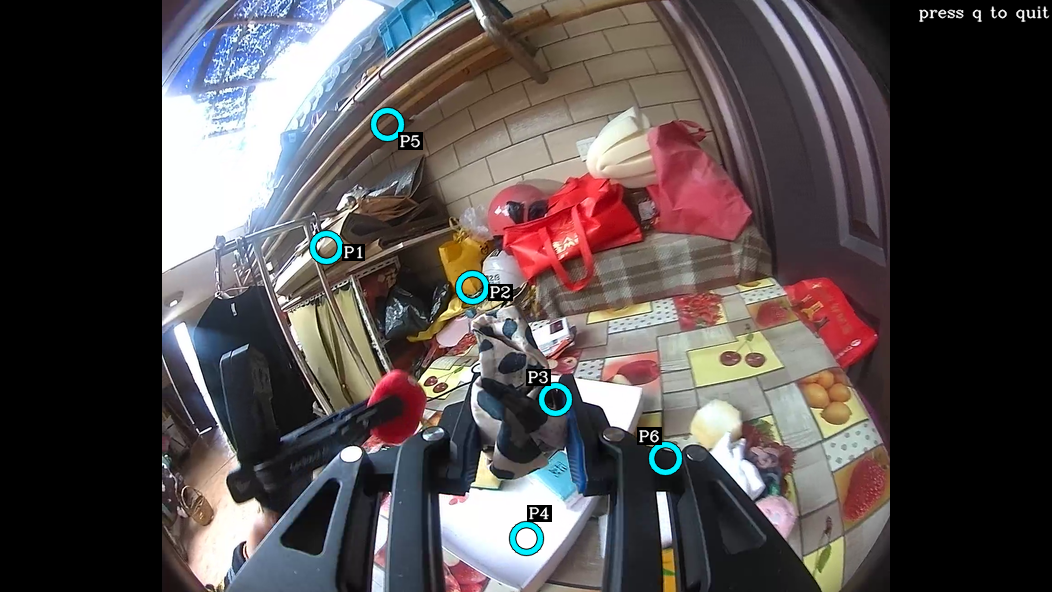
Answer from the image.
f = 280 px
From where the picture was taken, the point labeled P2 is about 1.10 metres away.
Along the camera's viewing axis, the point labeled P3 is 0.11 metres out.
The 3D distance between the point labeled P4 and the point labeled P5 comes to 1.24 metres.
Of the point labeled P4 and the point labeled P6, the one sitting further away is the point labeled P4.
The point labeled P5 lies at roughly 0.81 metres from the camera.
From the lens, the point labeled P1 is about 0.81 metres away.
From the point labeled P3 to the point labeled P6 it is 0.05 metres.
